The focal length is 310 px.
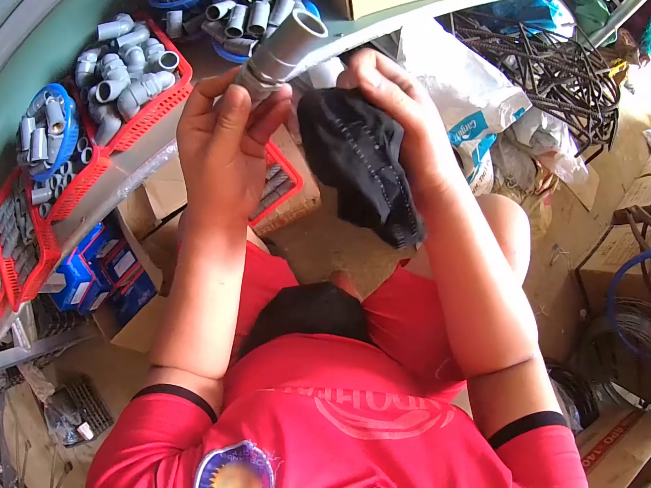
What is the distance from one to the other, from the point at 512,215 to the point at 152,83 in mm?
516

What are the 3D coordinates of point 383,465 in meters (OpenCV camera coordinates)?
(0.049, 0.167, 0.186)

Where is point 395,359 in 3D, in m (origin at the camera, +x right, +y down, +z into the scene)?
(0.098, 0.155, 0.387)

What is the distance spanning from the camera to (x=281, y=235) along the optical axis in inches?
43.08

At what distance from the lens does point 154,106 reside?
0.386m

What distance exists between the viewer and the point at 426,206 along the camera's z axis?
0.253 metres

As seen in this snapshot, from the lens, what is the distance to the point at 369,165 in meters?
0.192

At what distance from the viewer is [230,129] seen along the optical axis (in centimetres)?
20.7

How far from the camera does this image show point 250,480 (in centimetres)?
15.6

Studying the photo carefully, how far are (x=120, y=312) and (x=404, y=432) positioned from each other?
39.97 inches

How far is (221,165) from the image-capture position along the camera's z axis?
218 millimetres

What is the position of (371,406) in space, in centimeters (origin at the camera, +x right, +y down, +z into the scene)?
(4.9, 16.0, 27.3)

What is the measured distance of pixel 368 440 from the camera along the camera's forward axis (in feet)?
0.707

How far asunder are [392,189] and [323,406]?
0.656ft

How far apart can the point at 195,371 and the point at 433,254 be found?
0.965ft

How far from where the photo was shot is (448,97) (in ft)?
2.047
